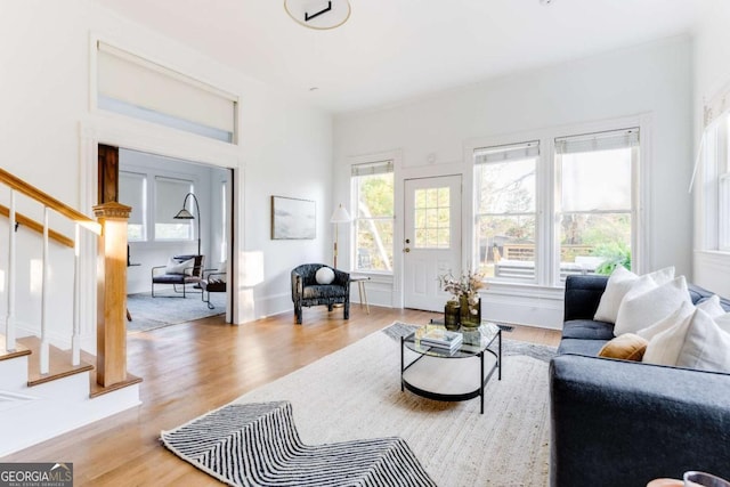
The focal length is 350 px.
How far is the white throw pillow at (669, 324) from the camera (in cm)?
164.1
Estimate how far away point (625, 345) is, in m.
1.586
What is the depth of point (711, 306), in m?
1.702
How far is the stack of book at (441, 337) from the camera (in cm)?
252.2
